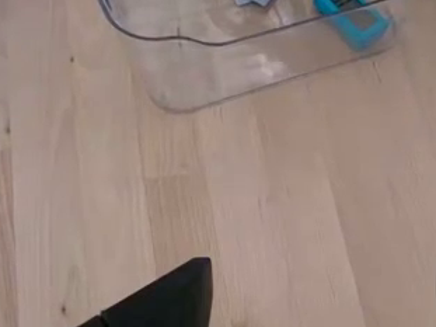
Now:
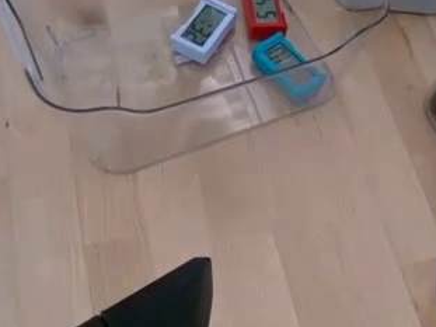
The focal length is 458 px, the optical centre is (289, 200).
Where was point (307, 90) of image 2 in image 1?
[369, 36]
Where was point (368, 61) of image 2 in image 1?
[432, 8]
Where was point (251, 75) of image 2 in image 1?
[312, 16]
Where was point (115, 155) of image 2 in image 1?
[175, 93]
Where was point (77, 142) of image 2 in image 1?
[139, 79]
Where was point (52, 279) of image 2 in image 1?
[115, 211]
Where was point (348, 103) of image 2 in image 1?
[410, 51]
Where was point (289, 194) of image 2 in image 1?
[346, 140]
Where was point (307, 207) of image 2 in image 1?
[364, 154]
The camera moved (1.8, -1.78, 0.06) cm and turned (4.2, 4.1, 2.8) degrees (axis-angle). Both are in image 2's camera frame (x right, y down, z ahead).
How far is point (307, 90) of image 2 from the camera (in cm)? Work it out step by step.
In image 1: (369, 36)
Lens distortion: small
Without the rotation = (369, 36) rotated by (-4.2, -4.1, -2.8) degrees = (327, 71)
Parallax in x = 327 − 307 = 20 px
Pixels from centre = 327 − 289 = 38 px
Depth = (focal length × move right − pixels from centre × move ahead) ÷ parallax = (458 × 1.8 − 38 × 0.06) ÷ 20 = (824.4 − 2.28) ÷ 20 = 822.12 ÷ 20 = 41.1 cm
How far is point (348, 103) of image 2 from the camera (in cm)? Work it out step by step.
In image 1: (410, 51)
Lens distortion: small
Without the rotation = (410, 51) rotated by (-4.2, -4.1, -2.8) degrees = (367, 85)
Parallax in x = 367 − 348 = 19 px
Pixels from centre = 367 − 289 = 78 px
Depth = (focal length × move right − pixels from centre × move ahead) ÷ parallax = (458 × 1.8 − 78 × 0.06) ÷ 19 = (824.4 − 4.68) ÷ 19 = 819.72 ÷ 19 = 43.1 cm
